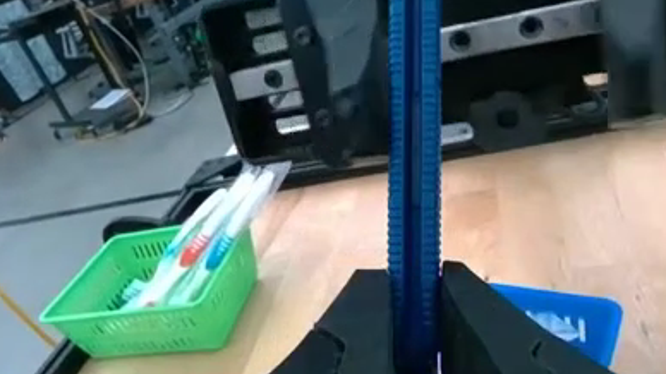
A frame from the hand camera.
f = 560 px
What's the range from the camera to pixel 560,175?
0.48 metres
Find the distance between pixel 107,366 and the camera.
0.45 metres
Is pixel 157,28 nearer to the camera than pixel 134,172, or the other way round?
Pixel 134,172
What is the distance between the camera and pixel 66,62?
4.83 metres
Tell me if pixel 62,223 is nearer to the camera than 1 metre. True or false?
False
